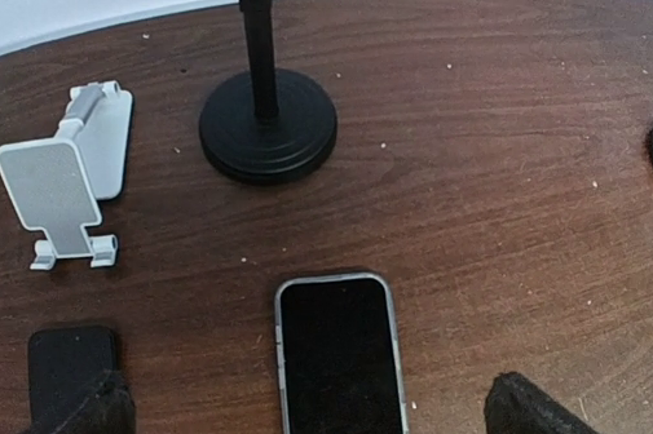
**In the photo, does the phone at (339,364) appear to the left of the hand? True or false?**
False.

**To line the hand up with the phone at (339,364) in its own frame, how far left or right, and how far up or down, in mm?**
Right: 18 millimeters, then down: 124 millimeters.

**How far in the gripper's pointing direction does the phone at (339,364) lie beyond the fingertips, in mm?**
~120 millimeters.

